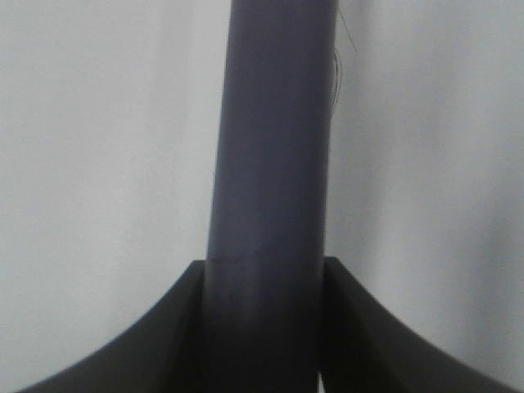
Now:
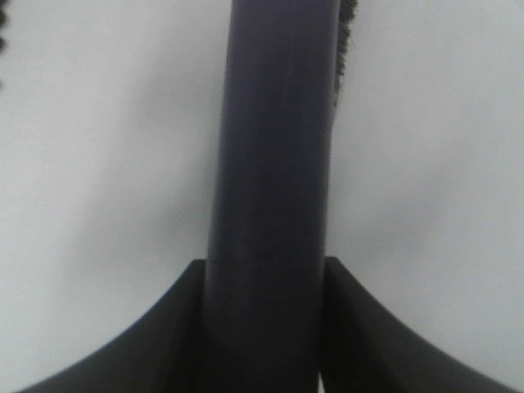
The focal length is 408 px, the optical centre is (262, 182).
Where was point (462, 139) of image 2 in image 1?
[105, 16]
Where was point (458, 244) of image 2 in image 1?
[142, 100]
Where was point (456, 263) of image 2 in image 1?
[148, 116]
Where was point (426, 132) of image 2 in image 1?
[71, 21]
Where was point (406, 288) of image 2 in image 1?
[110, 148]
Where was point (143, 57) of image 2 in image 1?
out of view
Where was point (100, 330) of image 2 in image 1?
out of view
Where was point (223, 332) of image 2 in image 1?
moved
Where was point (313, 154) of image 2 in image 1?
moved
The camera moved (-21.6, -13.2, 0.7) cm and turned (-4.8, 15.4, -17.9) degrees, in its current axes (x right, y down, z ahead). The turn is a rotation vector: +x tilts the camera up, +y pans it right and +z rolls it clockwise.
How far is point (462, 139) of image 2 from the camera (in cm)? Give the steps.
Match in image 1: (105, 16)
Lens distortion: small
Without the rotation = (105, 16) rotated by (4.8, -15.4, 17.9) degrees = (32, -120)
Parallax in x = 32 − 462 = -430 px
Pixels from centre = 32 − 262 = -230 px
Depth = (focal length × move right − pixels from centre × move ahead) ÷ parallax = (408 × (-21.6) − (-230) × 0.7) ÷ (-430) = (-8812.8 − (-161)) ÷ (-430) = -8651.8 ÷ (-430) = 20.1 cm
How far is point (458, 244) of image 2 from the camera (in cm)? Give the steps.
Match in image 1: (142, 100)
Lens distortion: small
Without the rotation = (142, 100) rotated by (4.8, -15.4, 17.9) degrees = (50, -5)
Parallax in x = 50 − 458 = -408 px
Pixels from centre = 50 − 262 = -212 px
Depth = (focal length × move right − pixels from centre × move ahead) ÷ parallax = (408 × (-21.6) − (-212) × 0.7) ÷ (-408) = (-8812.8 − (-148.4)) ÷ (-408) = -8664.4 ÷ (-408) = 21.2 cm
